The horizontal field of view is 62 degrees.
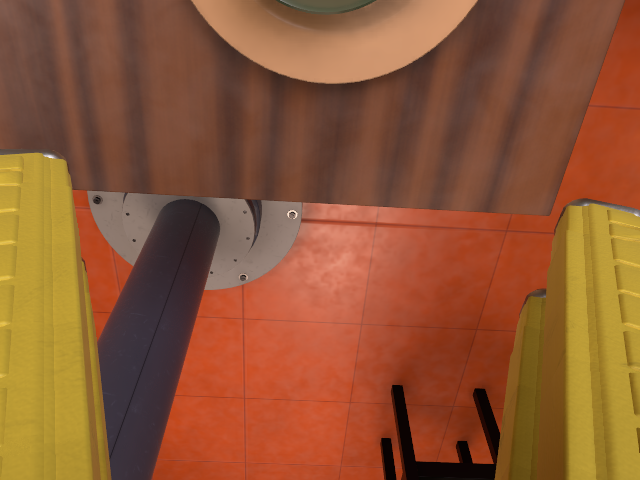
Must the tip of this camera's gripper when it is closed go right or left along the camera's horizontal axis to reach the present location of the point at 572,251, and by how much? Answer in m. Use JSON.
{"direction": "right", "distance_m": 0.056}

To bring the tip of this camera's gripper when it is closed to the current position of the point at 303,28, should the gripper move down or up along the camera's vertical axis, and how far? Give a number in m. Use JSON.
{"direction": "up", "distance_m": 0.173}

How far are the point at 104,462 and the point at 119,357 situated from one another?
0.788 meters

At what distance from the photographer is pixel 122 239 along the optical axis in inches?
55.76

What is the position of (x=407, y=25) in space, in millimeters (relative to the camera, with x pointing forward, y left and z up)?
(435, -71, 174)

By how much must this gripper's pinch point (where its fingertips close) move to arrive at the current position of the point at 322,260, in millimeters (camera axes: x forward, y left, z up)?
(1368, -8, -57)

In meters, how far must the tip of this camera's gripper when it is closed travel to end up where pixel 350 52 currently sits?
0.339

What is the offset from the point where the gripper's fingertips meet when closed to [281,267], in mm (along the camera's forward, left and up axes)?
(1380, 108, -77)

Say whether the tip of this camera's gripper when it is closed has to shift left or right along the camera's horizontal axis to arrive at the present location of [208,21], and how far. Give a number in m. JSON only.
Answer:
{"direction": "left", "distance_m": 0.088}

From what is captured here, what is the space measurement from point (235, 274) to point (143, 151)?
3.247 feet

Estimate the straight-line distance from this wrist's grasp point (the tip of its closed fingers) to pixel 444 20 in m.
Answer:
0.351

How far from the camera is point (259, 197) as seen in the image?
53.9 cm

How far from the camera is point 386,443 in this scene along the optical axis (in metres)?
1.929

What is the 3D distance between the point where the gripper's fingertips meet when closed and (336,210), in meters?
1.282

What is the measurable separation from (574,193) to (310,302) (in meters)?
0.783

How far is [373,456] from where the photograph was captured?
200.9 cm

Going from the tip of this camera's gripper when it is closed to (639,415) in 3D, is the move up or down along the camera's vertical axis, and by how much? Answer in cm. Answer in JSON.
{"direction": "down", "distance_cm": 2.5}

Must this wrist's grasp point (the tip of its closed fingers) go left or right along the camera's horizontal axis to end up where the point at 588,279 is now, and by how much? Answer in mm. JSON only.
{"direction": "right", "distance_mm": 55}

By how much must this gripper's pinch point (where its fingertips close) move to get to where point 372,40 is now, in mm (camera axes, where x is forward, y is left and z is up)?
(295, -44, 165)

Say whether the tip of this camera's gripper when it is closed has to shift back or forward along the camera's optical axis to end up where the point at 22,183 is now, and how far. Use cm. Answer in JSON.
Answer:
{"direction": "back", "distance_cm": 3.3}
